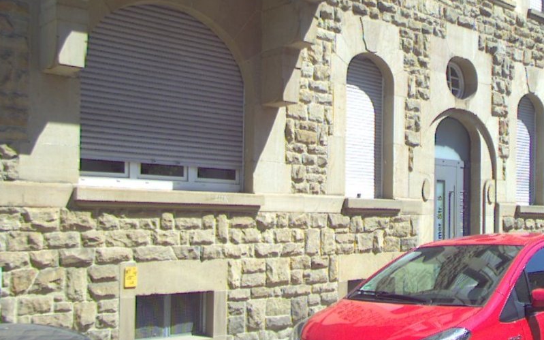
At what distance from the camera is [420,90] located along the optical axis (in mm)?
10329

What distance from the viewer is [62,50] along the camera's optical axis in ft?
21.2

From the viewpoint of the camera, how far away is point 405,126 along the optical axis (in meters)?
10.1

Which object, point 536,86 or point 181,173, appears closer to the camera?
point 181,173

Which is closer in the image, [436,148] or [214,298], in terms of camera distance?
[214,298]

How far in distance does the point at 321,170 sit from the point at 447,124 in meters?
3.32

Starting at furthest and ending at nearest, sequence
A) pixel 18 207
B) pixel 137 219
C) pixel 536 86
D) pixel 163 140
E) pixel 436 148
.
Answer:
pixel 536 86
pixel 436 148
pixel 163 140
pixel 137 219
pixel 18 207

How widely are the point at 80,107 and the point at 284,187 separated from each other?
2.78 m

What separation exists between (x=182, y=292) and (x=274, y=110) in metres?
2.46

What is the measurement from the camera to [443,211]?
1107 centimetres

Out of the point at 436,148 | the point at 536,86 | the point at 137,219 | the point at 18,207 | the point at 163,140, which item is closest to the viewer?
the point at 18,207

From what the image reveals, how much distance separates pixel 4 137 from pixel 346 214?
14.8 feet

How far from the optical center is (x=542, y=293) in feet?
15.1

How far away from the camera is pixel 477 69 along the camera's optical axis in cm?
1143

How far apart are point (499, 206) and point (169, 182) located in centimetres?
639

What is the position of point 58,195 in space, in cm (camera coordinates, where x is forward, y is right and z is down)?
(675, -209, 25)

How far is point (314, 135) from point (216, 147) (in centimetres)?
142

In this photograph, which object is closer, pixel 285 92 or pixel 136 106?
pixel 136 106

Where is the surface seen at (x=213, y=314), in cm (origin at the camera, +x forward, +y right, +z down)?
(783, -68, 162)

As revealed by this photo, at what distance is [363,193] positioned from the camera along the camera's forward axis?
9.80 meters

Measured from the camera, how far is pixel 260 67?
8429 mm

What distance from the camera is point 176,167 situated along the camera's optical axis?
808 cm

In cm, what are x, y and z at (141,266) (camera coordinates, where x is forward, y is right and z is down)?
(723, -138, 99)
